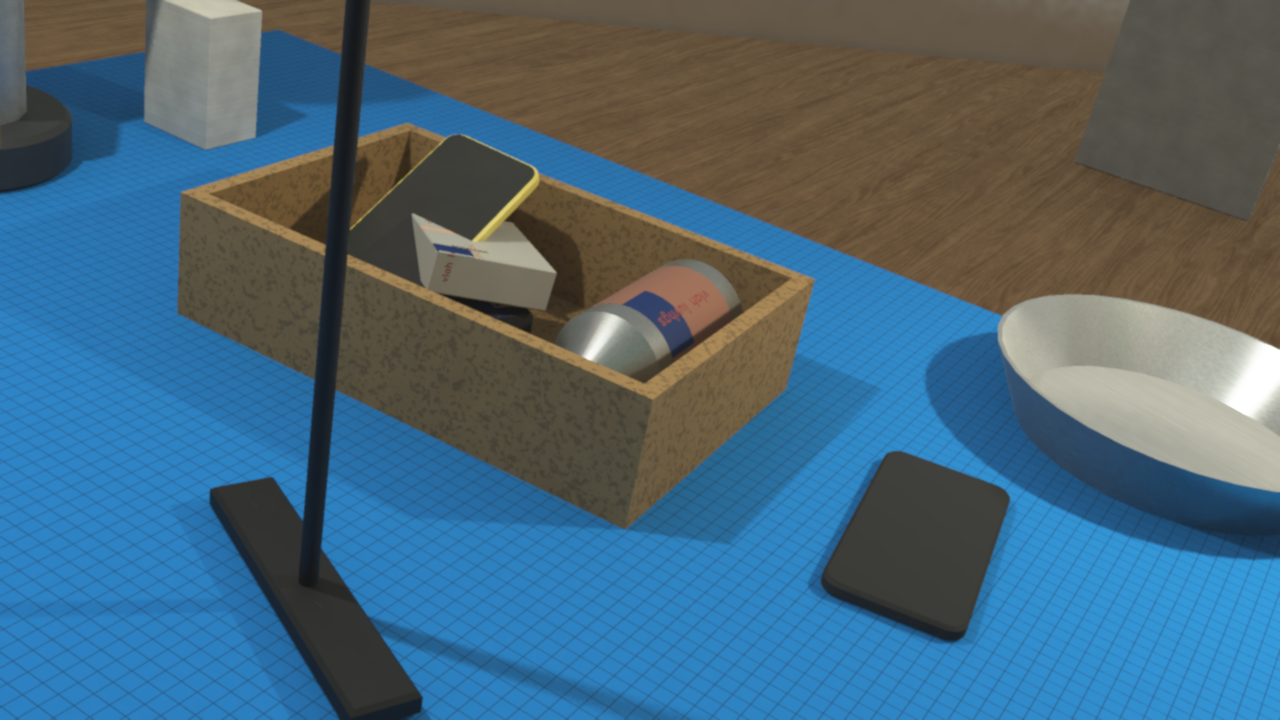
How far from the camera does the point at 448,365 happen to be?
0.70 metres

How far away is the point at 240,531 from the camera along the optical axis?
23.81 inches

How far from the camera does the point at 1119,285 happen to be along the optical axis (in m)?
2.93

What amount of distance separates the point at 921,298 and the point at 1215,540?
29.8cm

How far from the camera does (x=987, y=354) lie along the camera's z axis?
3.082 feet

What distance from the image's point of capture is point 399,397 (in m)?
0.72

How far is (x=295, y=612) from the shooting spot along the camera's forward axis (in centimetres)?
56.4

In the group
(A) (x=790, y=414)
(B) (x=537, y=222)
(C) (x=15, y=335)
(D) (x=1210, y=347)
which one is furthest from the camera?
(D) (x=1210, y=347)

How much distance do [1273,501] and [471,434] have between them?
1.431 feet

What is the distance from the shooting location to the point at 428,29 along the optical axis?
368.6 centimetres

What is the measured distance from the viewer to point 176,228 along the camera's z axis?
884 millimetres

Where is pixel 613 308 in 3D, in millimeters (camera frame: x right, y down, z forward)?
(-14, -27, 734)

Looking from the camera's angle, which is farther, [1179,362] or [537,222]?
[1179,362]

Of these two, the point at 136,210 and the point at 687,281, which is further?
the point at 136,210

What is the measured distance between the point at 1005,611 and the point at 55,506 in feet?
1.47

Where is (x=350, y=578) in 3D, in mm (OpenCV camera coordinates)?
(-128, 96, 608)

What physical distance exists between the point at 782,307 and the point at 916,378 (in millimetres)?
158
